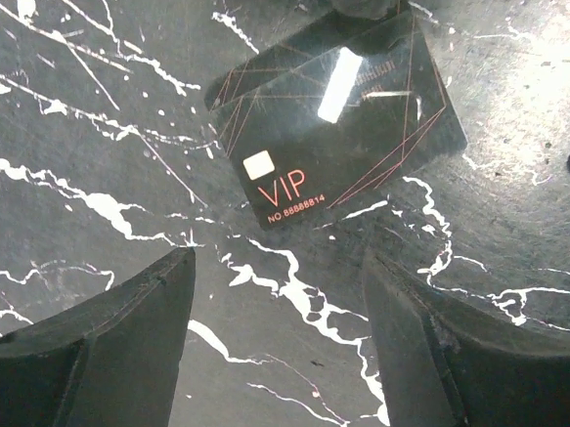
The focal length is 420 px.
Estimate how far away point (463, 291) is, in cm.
17.0
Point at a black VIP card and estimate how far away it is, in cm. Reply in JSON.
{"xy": [334, 111], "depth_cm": 16.0}
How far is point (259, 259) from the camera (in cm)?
18.6
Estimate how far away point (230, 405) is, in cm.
20.4
